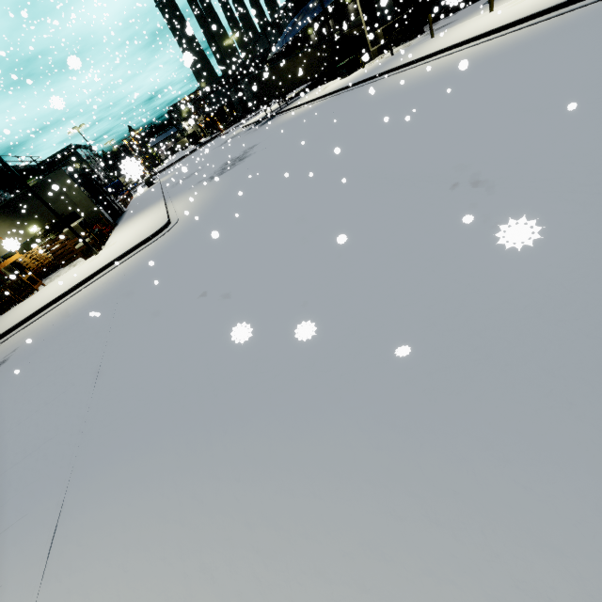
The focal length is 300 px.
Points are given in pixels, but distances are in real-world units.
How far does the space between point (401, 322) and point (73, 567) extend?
14.1 ft

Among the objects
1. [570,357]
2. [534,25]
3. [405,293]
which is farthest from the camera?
[534,25]

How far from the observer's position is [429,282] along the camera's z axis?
12.2 ft

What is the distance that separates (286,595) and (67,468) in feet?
13.0

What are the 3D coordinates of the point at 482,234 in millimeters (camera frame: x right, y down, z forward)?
(2362, -865, 3926)

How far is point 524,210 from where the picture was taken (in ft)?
12.8

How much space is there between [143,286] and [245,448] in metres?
7.74

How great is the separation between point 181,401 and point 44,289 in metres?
17.9

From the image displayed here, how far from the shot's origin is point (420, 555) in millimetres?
1957

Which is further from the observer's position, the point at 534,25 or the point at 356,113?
the point at 356,113

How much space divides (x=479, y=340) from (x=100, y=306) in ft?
35.9

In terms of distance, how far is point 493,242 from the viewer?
12.2 ft

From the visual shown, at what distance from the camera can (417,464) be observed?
2350mm

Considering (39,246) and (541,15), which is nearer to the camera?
(541,15)

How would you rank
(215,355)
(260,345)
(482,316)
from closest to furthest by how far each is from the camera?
1. (482,316)
2. (260,345)
3. (215,355)

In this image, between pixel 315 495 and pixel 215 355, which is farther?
pixel 215 355

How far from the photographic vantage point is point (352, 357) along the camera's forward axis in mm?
3412

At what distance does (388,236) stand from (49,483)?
20.5 ft

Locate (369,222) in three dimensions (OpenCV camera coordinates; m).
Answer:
(1.27, -1.46, 5.61)

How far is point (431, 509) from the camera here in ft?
6.90

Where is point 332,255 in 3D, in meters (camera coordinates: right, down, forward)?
(0.56, -0.81, 5.36)

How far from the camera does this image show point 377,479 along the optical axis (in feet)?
7.86

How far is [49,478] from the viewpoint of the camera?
4.37 meters
